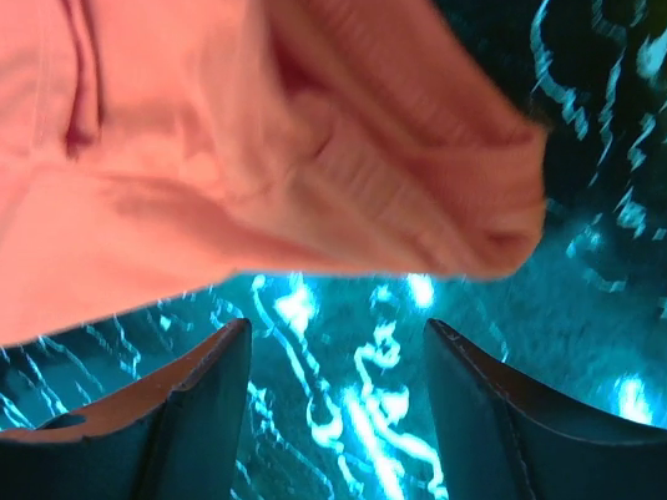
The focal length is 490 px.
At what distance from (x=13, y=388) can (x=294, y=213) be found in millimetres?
348

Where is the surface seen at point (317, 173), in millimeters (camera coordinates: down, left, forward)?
(-19, 4, 124)

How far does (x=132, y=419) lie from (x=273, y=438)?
0.209m

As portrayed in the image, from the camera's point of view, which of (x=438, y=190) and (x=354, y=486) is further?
(x=354, y=486)

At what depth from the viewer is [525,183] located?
13.5 cm

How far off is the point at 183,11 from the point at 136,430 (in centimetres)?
13.7

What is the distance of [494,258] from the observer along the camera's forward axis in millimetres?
142

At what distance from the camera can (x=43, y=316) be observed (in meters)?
0.281

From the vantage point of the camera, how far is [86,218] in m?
0.225

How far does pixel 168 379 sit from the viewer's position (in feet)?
0.314

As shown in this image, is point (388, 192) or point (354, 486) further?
point (354, 486)

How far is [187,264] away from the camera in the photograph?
20.5cm

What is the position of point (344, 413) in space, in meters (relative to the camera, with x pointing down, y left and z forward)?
(0.079, -0.005, 0.234)

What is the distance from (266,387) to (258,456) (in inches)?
2.49

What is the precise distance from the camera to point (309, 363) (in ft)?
0.744

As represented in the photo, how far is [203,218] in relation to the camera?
190 mm

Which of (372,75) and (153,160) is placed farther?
(153,160)

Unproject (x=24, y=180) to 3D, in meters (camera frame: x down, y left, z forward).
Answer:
(-0.032, 0.141, 0.224)

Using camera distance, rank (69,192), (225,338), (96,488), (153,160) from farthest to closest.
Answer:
(69,192) → (153,160) → (225,338) → (96,488)

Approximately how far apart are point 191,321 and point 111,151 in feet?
0.300

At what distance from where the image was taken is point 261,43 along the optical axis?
4.67 inches

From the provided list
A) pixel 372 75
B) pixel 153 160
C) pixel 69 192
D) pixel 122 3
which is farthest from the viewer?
pixel 69 192

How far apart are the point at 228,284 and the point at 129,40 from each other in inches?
4.11
